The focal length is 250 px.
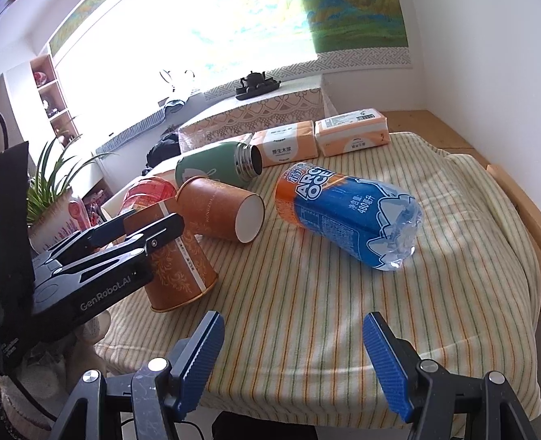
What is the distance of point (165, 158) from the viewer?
4.758 ft

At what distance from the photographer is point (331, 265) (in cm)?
21.4

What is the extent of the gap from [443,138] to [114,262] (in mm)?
1382

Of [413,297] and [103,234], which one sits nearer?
[413,297]

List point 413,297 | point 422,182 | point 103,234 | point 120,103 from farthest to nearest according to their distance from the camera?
1. point 120,103
2. point 422,182
3. point 103,234
4. point 413,297

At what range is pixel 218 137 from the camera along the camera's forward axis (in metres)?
1.14

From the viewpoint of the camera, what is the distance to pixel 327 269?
212mm

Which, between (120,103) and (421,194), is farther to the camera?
(120,103)

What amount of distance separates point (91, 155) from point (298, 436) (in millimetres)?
2946

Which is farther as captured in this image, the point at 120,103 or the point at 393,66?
the point at 120,103

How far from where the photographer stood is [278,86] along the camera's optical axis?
47.76 inches

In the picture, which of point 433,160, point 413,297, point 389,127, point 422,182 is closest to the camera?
point 413,297

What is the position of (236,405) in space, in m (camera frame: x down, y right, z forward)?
(0.140, -0.030, 0.152)

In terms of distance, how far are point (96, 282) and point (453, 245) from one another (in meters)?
0.26

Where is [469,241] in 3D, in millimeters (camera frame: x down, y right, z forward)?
(14, 178, 172)

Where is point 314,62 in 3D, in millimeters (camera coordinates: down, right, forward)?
(-1062, 263, 1413)

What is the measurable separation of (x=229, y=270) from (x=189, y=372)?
17.8cm

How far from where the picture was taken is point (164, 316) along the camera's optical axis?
223 mm

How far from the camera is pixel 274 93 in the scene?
1084 mm

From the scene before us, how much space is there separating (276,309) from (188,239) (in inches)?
3.73

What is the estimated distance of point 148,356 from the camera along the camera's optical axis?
188mm

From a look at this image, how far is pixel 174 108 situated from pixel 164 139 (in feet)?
1.38

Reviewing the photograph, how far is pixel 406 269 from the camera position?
176 millimetres
